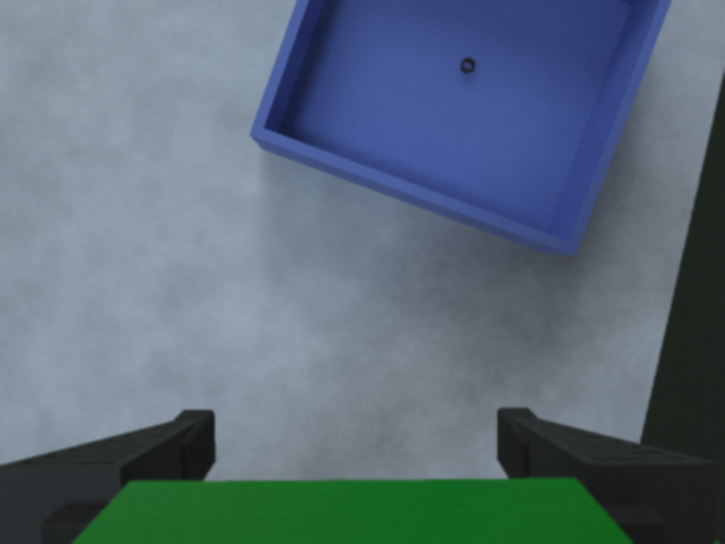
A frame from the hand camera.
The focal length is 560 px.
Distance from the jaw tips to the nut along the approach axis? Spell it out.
Twenty-seven centimetres.

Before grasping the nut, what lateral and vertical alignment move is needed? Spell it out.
Eight centimetres right; eighteen centimetres up.

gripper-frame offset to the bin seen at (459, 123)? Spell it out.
Seven centimetres right; fourteen centimetres up; twenty-seven centimetres forward.

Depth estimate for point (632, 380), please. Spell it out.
Forty-three centimetres.

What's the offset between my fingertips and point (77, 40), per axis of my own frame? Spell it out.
Twenty centimetres left; twenty centimetres up; twenty-seven centimetres forward.

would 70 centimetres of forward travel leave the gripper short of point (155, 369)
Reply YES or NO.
NO.

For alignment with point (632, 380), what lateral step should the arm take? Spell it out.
Twenty-one centimetres right.

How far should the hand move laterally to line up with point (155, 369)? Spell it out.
Fifteen centimetres left.

